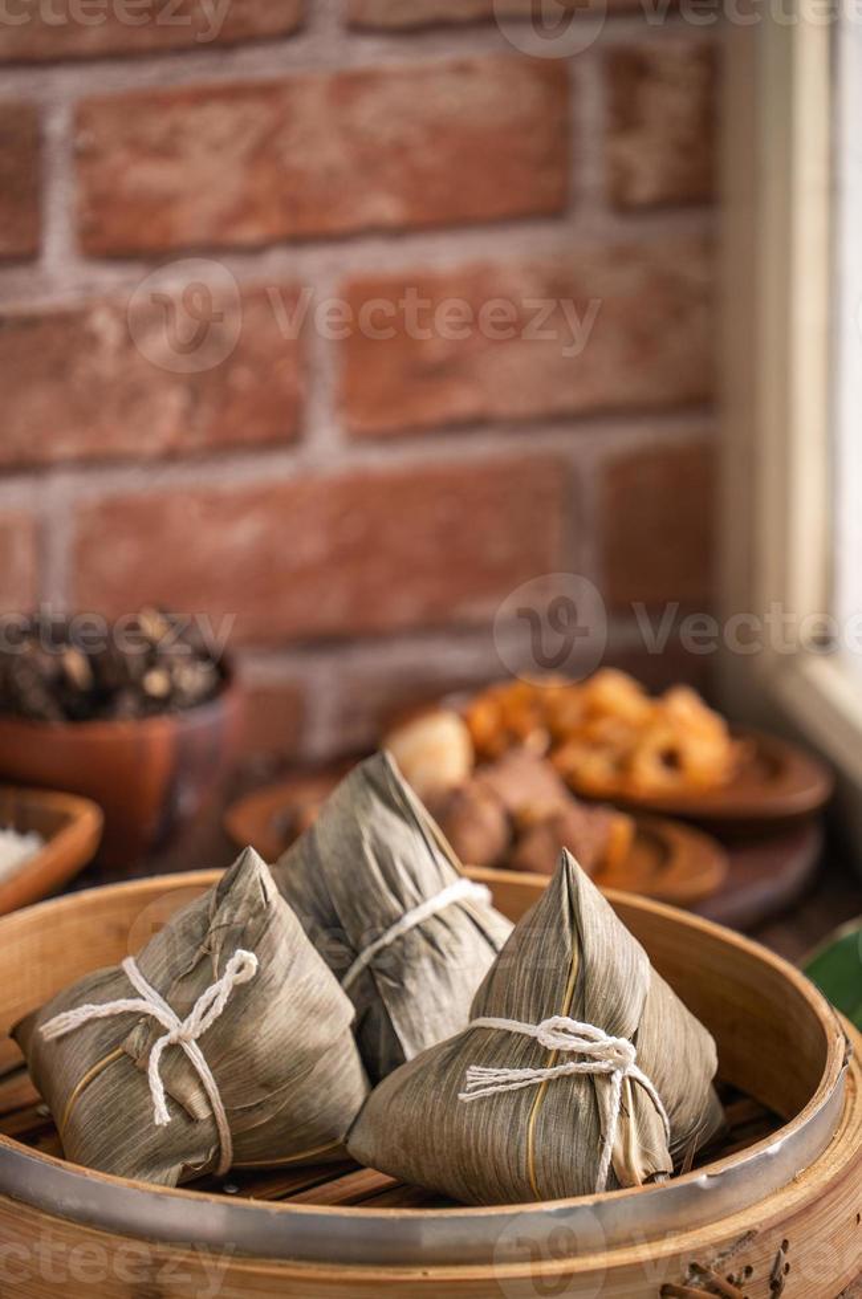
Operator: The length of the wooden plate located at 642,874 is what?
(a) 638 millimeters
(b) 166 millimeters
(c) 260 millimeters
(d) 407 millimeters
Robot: b
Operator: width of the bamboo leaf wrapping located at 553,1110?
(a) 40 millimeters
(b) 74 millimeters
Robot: b
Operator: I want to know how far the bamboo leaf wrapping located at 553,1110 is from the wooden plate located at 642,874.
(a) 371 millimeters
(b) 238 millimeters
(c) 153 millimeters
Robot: b
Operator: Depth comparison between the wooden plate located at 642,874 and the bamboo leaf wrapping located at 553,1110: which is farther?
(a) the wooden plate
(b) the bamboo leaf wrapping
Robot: a
